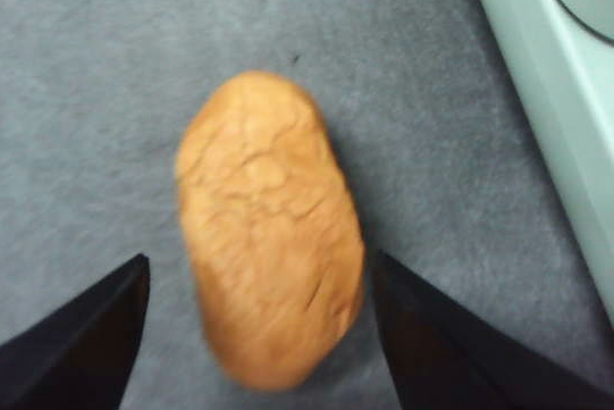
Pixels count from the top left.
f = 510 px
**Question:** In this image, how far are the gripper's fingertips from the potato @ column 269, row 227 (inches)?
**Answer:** 0.6 inches

